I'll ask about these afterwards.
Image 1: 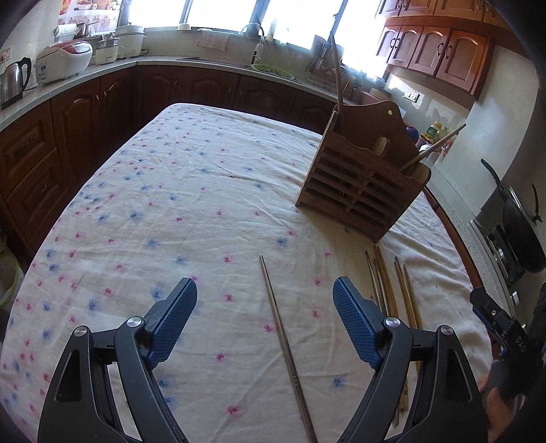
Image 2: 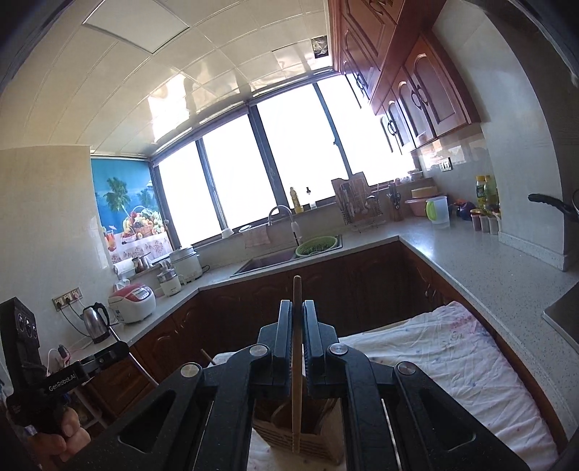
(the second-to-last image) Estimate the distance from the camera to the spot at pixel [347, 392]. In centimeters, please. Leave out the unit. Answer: 13.2
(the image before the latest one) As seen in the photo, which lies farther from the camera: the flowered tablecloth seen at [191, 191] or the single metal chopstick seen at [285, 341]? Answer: flowered tablecloth
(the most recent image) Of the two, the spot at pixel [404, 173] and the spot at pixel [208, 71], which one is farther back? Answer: spot at pixel [404, 173]
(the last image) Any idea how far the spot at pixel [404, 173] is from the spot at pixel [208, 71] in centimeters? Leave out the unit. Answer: 176.9
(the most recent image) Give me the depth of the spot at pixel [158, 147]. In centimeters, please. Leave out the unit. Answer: 204.2
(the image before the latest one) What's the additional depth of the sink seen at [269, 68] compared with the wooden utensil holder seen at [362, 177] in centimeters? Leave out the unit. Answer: 96.4
